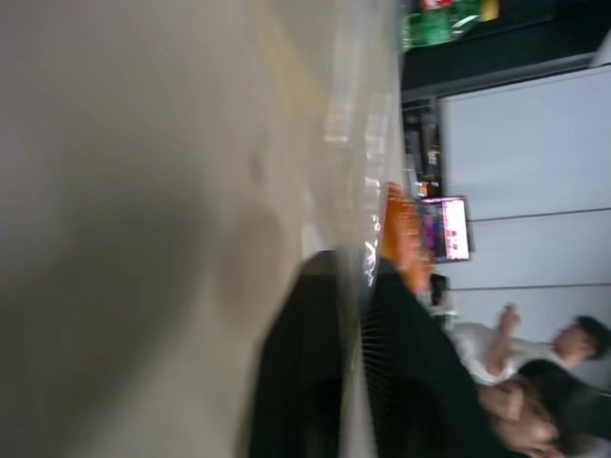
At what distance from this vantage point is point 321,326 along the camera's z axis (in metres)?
0.067

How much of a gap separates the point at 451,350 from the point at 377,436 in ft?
0.066

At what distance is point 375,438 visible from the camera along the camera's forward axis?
6.7 cm

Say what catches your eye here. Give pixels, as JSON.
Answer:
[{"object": "person", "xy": [516, 353]}]

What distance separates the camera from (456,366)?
0.063 m

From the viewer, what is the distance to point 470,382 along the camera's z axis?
6.2 cm

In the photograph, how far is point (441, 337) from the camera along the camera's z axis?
6.7cm

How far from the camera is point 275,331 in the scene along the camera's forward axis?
6.9 centimetres

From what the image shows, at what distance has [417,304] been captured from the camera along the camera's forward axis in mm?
72

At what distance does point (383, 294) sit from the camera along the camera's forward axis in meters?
0.072

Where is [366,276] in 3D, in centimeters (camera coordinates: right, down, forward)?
(1.2, 0.8, 7.7)

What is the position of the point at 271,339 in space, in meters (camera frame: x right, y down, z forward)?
(-0.006, 0.019, 0.068)
